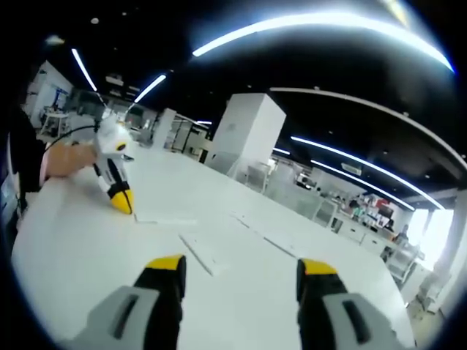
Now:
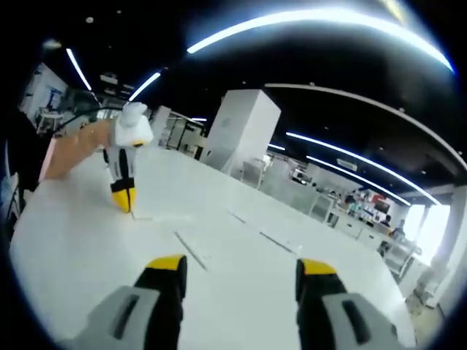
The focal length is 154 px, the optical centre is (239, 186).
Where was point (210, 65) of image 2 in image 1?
[215, 68]
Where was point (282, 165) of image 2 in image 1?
[286, 169]
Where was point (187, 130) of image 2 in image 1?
[192, 133]
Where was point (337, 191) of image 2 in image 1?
[341, 196]
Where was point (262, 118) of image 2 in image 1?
[267, 122]
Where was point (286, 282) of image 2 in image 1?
[288, 286]
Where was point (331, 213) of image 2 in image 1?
[335, 218]
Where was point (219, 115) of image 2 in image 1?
[225, 118]
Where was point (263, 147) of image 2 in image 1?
[268, 151]
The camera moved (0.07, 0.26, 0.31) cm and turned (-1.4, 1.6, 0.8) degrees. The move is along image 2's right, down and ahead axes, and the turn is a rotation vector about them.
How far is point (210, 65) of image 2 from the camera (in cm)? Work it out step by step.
In image 1: (215, 68)
Lens distortion: too large to triangulate
Depth: about 247.8 cm
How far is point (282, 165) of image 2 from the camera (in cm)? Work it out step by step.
In image 1: (286, 169)
Lens distortion: small
Without the rotation = (286, 169) rotated by (1.4, -1.6, -0.8) degrees = (281, 165)
Shift in x = 281 - 282 = -1 px, too small to triangulate
Depth: about 247.5 cm
